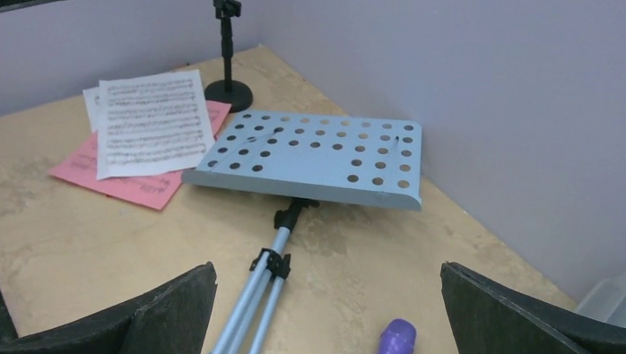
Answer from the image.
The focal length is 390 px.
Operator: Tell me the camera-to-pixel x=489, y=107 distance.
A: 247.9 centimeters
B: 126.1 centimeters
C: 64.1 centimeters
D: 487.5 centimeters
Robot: C
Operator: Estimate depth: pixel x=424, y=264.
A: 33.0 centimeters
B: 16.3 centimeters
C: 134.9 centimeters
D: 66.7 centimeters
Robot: D
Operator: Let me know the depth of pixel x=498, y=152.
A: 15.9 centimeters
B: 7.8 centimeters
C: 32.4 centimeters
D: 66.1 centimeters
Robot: D
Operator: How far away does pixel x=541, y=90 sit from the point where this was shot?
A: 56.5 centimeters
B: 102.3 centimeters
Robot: A
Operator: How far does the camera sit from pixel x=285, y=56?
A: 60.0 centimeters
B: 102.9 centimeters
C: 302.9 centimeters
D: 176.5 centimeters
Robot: B
